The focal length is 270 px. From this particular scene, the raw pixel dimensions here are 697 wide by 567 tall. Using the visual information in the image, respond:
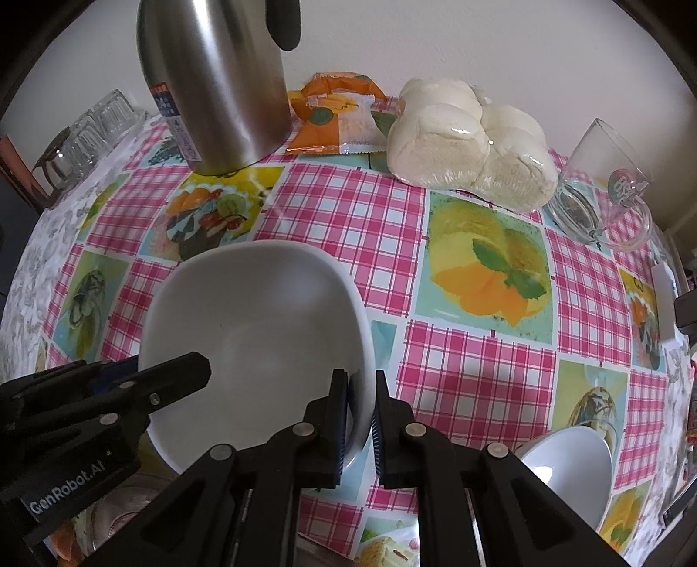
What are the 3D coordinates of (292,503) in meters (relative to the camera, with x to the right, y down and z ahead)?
(-0.015, 0.047, 0.051)

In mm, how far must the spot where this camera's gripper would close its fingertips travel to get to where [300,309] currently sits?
52

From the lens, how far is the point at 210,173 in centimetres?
22.0

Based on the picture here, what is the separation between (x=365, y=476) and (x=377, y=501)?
0.02 meters

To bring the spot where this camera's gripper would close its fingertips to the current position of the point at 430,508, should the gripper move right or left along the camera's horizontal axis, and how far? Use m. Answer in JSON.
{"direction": "right", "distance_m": 0.016}

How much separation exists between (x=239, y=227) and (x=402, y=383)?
0.563 feet

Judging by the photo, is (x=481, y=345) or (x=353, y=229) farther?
(x=353, y=229)

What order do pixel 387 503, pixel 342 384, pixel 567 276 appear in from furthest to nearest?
pixel 567 276 → pixel 387 503 → pixel 342 384

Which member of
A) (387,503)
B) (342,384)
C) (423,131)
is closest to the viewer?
(342,384)

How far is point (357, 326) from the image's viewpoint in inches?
4.23

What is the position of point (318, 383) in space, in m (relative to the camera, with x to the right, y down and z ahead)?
(-0.020, 0.044, 0.149)

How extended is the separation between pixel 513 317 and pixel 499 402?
6.3 cm

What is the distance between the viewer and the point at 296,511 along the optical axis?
0.05 m

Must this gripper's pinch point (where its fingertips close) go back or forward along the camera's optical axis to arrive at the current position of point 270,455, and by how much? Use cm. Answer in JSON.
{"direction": "back", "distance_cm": 6.4}

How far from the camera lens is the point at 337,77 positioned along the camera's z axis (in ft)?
0.71

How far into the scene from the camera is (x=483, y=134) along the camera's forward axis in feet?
0.49

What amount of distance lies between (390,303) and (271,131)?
204 mm

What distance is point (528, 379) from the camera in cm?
15.7

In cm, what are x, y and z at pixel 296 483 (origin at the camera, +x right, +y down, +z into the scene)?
(-1.6, 4.9, 6.1)

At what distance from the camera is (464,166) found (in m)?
0.17

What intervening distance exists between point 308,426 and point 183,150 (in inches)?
10.78

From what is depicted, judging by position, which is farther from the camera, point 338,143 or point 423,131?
point 338,143

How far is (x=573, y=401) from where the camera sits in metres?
0.15

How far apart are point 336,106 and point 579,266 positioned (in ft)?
0.90

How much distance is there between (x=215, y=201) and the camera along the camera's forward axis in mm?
209

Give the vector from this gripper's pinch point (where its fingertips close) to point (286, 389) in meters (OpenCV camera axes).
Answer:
(-0.041, 0.012, 0.021)
